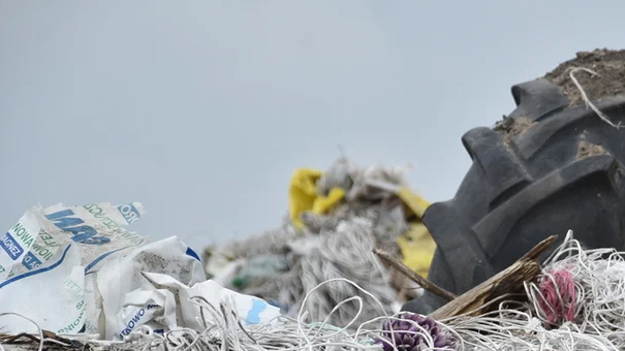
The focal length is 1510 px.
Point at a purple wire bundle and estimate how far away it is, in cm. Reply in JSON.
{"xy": [416, 336], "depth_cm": 398.2}
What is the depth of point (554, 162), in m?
4.53
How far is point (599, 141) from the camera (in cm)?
460.4
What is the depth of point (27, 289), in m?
4.10
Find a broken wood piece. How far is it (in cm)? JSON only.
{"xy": [496, 285], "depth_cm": 428.4}
